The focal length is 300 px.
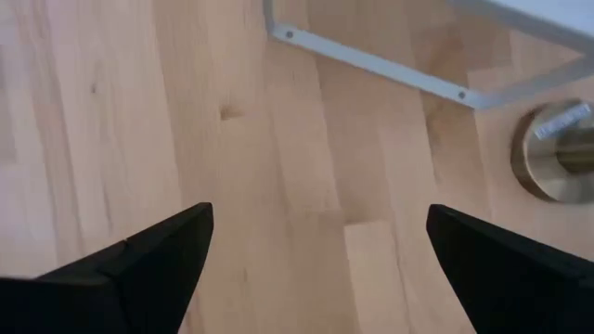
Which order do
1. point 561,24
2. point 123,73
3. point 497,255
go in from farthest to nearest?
1. point 123,73
2. point 561,24
3. point 497,255

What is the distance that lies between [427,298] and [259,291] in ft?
0.509

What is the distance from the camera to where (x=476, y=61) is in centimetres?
28.3

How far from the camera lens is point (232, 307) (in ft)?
0.892

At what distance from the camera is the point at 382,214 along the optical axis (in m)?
0.277

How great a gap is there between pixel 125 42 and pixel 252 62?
0.118 meters

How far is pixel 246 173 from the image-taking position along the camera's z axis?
274 millimetres

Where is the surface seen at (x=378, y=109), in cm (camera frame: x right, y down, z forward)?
(7.6, -5.2, 27.9)

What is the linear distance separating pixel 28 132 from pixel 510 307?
36.0 cm

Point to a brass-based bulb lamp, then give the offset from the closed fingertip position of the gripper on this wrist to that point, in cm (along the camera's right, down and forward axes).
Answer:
(557, 149), offset (22.5, -3.3, 16.0)

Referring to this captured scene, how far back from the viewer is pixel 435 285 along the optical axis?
0.277 meters

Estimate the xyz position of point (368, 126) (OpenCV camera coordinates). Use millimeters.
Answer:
(67, -36, 278)

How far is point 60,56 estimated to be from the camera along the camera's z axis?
0.272m

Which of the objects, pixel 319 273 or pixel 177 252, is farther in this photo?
pixel 319 273

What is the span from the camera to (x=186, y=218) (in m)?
0.089

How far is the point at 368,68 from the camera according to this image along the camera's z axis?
0.279 metres

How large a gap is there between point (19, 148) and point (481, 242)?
0.356 m

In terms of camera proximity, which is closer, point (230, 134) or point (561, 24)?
point (561, 24)
